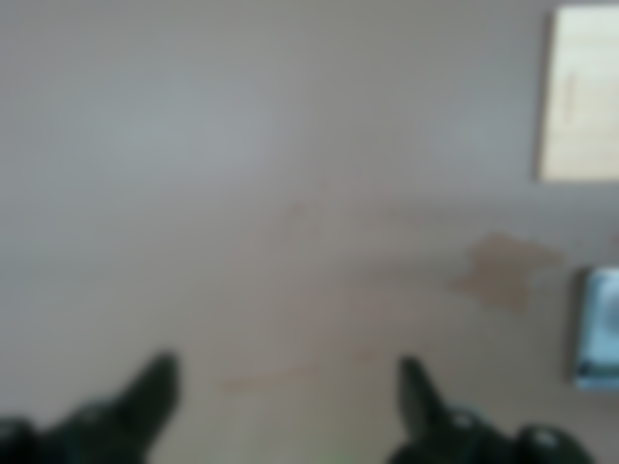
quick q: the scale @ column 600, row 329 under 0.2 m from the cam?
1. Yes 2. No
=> 2.
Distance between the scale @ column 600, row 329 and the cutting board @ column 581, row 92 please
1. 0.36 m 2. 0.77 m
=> 1.
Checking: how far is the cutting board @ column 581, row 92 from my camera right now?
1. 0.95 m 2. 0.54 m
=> 2.
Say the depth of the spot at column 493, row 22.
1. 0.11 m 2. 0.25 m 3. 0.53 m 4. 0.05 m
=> 3.
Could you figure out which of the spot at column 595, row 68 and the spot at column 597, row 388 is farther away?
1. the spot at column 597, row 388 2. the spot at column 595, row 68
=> 1.
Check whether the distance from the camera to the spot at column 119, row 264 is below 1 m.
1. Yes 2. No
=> 1.
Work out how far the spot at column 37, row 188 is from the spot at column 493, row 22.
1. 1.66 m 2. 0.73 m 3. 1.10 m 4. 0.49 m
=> 2.
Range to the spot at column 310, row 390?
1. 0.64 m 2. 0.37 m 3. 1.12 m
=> 1.
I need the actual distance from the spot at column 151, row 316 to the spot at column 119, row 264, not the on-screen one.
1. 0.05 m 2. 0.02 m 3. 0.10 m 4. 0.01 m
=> 3.
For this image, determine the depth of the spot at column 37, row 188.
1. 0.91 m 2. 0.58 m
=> 2.
